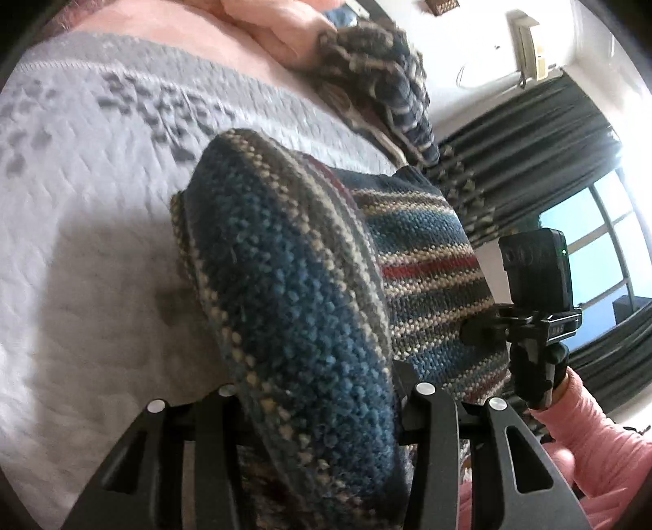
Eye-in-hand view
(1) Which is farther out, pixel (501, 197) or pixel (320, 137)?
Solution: Pixel (501, 197)
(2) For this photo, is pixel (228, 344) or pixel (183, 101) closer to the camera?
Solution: Pixel (228, 344)
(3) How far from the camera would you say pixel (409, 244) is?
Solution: 153 mm
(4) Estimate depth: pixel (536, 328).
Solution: 134 mm
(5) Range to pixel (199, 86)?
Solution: 227 mm
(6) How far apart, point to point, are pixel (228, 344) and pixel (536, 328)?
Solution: 197 mm
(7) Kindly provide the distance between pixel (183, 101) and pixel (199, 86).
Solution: 65 mm
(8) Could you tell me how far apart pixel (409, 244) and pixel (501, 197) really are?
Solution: 2376 mm
